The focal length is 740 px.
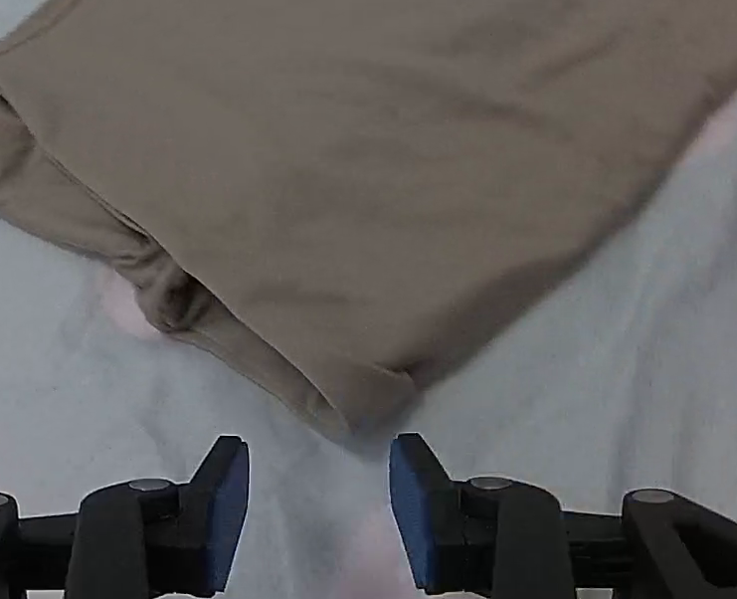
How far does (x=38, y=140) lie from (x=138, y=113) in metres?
0.049

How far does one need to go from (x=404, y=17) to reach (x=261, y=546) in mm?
196

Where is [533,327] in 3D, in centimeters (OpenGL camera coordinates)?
(4.9, -0.8, -21.7)

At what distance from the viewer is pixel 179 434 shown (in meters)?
0.224

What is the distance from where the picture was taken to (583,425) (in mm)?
202

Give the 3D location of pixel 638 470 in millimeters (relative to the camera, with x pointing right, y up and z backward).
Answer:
(75, -47, -193)

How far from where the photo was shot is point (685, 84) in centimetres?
24.2

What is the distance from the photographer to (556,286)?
22.1cm

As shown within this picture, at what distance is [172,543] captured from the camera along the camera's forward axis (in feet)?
0.297

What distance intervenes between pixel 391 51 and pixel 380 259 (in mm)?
86

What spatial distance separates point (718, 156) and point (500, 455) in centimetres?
12.5

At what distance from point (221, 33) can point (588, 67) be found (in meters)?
0.147

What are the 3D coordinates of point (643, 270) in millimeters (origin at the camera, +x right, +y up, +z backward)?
(85, 9, -218)

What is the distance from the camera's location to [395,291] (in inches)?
8.85

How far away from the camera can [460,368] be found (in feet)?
0.709

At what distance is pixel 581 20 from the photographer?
0.262 metres

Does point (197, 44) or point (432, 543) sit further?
point (197, 44)

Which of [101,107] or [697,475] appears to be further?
[101,107]

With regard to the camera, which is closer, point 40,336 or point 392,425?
point 392,425

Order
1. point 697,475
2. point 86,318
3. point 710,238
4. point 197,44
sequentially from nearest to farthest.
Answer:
1. point 697,475
2. point 710,238
3. point 86,318
4. point 197,44

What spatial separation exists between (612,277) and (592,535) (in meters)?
0.139

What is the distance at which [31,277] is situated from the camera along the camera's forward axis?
0.866ft

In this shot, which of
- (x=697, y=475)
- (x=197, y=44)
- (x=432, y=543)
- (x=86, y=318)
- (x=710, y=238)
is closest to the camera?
(x=432, y=543)
